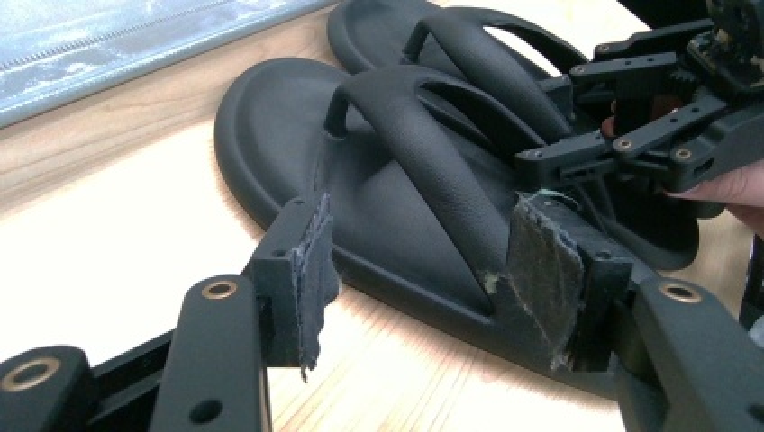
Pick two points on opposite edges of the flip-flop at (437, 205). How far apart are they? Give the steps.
True size ≈ 12.2 cm
Edge pixels: (389, 303), (491, 99)
Size in the image = √((491 − 389)² + (303 − 99)²) = 228 px
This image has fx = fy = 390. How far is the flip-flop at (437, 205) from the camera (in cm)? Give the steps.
Depth = focal length × true size / size in the image = 390 × 12.2 / 228 = 20.9 cm
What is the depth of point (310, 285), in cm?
8.5
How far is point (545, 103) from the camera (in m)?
0.21
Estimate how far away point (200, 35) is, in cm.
22.7
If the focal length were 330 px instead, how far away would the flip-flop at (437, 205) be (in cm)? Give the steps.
Depth = focal length × true size / size in the image = 330 × 12.2 / 228 = 17.7 cm
